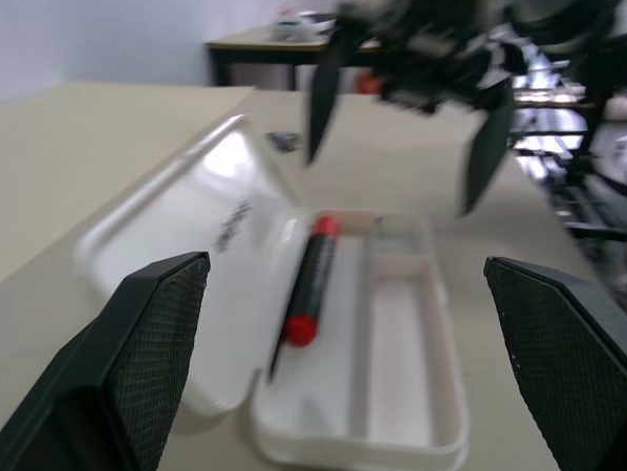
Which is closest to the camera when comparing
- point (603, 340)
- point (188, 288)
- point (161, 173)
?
point (603, 340)

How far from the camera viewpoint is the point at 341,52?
0.739ft

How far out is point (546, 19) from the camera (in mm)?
304

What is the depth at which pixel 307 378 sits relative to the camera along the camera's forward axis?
0.683 ft

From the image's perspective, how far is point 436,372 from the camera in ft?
0.70

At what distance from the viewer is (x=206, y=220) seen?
0.21m

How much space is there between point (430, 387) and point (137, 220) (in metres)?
0.16

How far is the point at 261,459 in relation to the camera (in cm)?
17.6

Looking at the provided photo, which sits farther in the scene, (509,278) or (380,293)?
(380,293)

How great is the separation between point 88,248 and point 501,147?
0.19 metres

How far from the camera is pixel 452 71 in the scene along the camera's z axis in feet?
0.72

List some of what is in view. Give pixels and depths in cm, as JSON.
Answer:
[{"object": "red marker", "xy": [306, 282], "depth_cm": 26.1}]

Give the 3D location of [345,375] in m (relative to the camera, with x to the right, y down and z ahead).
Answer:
(0.016, 0.071, 0.210)

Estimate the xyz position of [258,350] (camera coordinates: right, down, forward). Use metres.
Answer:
(-0.029, 0.060, 0.217)

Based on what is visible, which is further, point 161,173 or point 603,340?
point 161,173

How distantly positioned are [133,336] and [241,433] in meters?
0.14

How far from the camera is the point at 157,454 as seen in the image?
0.07 metres

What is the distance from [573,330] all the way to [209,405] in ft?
0.49
